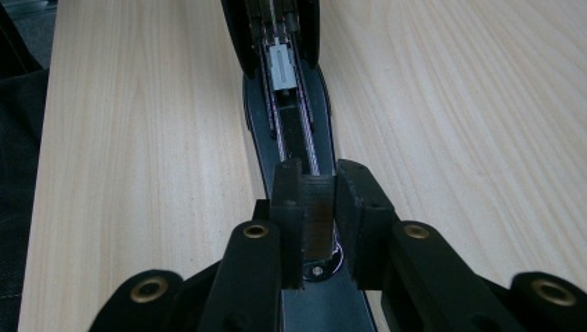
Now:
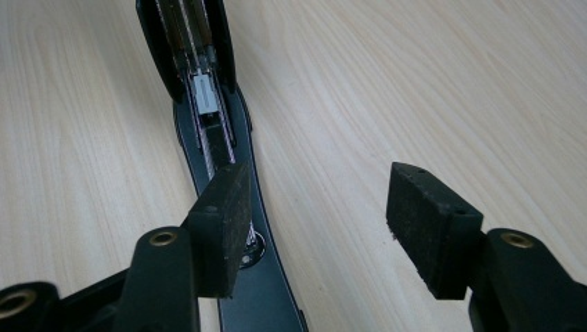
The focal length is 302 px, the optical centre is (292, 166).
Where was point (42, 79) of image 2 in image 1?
[133, 36]
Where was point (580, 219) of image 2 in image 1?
out of view
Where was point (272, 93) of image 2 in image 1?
[361, 77]
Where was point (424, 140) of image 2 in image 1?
[560, 165]
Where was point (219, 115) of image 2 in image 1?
[297, 92]
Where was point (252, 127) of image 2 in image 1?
[331, 113]
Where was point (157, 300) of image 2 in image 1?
on the gripper
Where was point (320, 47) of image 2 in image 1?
[431, 30]
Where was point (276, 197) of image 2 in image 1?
hidden
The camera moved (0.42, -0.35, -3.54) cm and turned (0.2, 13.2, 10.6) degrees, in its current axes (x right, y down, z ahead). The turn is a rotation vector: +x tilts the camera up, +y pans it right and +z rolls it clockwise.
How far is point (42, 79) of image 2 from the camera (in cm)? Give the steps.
In image 1: (133, 36)
Lens distortion: small
With the camera's turn undone = (133, 36) rotated by (-0.2, -13.2, -10.6) degrees = (3, 58)
Parallax in x = 3 - 42 = -39 px
Pixels from centre = 3 - 292 = -289 px
Depth = (focal length * move right - pixels from centre * move ahead) / parallax = (302 * 0.42 - (-289) * (-3.54)) / (-39) = (126.84 - 1023.06) / (-39) = -896.22 / (-39) = 23.0 cm
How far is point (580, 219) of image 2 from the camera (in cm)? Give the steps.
In image 1: out of view, so can't triangulate
Estimated depth ≈ 22.6 cm
